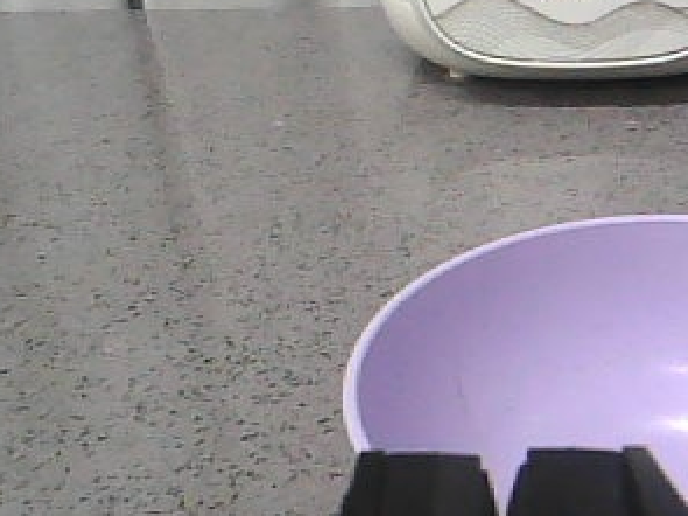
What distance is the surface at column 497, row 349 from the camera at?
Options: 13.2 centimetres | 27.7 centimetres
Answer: 27.7 centimetres
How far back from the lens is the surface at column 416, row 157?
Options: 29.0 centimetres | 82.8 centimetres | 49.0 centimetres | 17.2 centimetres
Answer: 49.0 centimetres
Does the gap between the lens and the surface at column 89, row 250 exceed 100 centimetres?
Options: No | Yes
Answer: No
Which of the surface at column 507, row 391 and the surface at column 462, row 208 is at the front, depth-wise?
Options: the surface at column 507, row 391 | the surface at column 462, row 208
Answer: the surface at column 507, row 391
